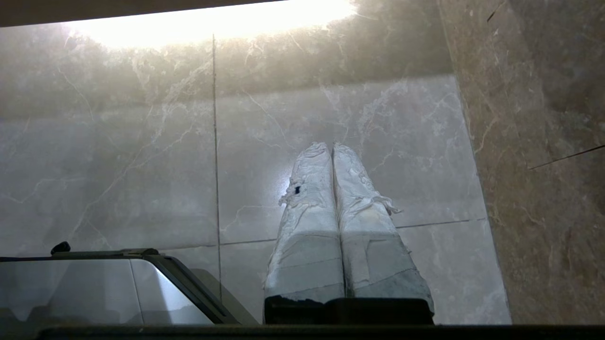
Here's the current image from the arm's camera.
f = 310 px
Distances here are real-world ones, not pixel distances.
The spot at pixel [507, 294] and the spot at pixel [460, 273] sit about 0.100 meters from each other.
The spot at pixel [168, 50] has a depth from the camera of 0.746 meters.
The depth of the spot at pixel [507, 294] is 0.608 meters.
